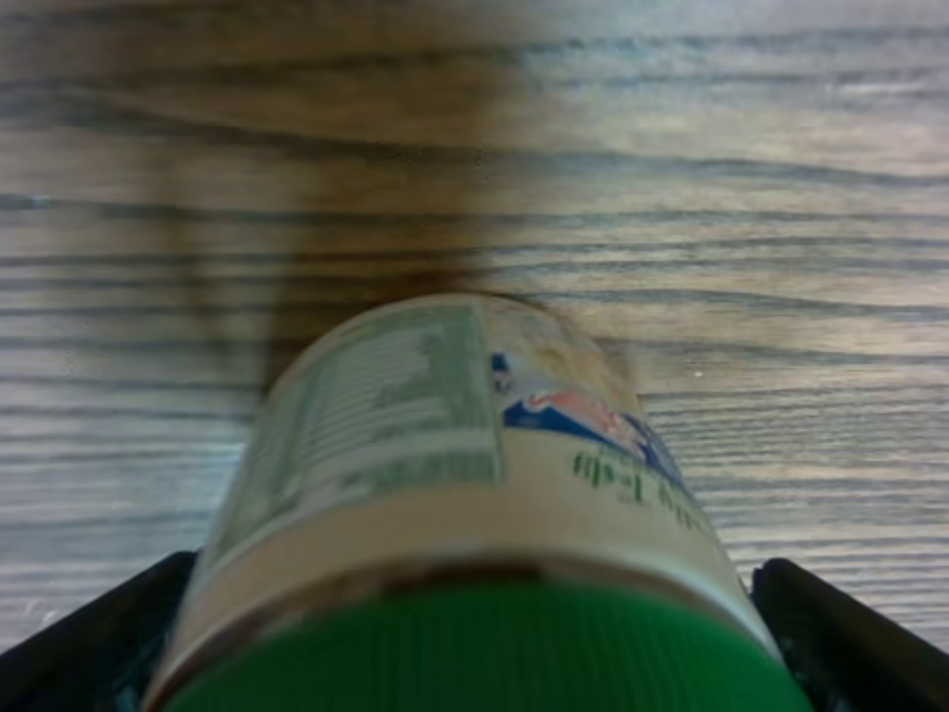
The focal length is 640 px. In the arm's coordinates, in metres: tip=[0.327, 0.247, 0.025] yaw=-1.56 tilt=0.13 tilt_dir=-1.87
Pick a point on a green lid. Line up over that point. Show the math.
Green lid: at (485, 645)
Spot straight below the gripper: (468, 470)
Gap right in the picture ≈ -0.005 m (measured in the arm's xy plane; from this camera angle, the point appears right of the landing spot)
Gap up in the picture ≈ 0.029 m (measured in the arm's xy plane; from this camera angle, the point appears below the landing spot)
Picture right, in the arm's axes = (cos(yaw), sin(yaw)) = (cos(-1.56), sin(-1.56)) = (0.011, -1.000)
Picture up, in the arm's axes = (-sin(yaw), cos(yaw)) = (1.000, 0.011)
Move = gap right × picture right + gap up × picture up = -0.005 × (0.011, -1.000) + 0.029 × (1.000, 0.011) = (0.029, 0.005) m
Target = tip + move = (0.327, 0.247) + (0.029, 0.005) = (0.356, 0.252) m
Length of the move = √(0.029² + 0.005²) = 0.029 m
Lined up to begin with (within 0.02 m)? 0.029 ≥ 0.02, so no
